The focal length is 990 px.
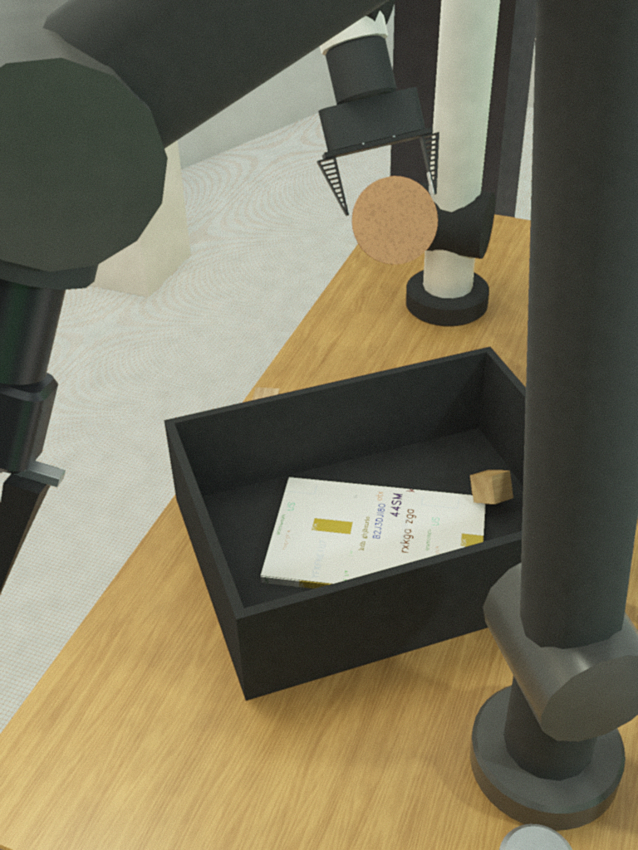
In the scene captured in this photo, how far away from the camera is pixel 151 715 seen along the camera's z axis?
36.70 inches

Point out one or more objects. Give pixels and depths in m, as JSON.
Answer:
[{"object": "coaster", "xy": [395, 220], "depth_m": 1.067}]

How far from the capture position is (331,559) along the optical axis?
1.066 metres

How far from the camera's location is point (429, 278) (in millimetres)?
1430

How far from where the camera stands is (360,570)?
105.2cm

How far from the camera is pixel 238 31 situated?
0.421 meters

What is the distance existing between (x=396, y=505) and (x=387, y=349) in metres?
0.332

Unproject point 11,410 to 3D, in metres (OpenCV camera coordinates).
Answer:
(-0.159, -0.008, 0.509)

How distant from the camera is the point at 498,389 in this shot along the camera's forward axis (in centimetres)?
117.0

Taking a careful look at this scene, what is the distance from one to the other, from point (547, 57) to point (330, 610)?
0.565 m

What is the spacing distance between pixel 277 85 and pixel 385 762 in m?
3.656

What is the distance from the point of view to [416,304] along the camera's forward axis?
1.437m

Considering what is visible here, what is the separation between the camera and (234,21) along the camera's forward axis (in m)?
0.418

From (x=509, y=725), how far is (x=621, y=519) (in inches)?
11.12

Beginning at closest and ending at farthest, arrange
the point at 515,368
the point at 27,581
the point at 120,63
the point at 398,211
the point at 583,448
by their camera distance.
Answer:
the point at 120,63 < the point at 583,448 < the point at 398,211 < the point at 515,368 < the point at 27,581

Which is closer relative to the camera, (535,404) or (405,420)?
(535,404)

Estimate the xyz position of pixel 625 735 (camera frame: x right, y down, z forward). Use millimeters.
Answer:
(281, 285, 905)

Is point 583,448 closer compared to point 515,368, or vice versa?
point 583,448
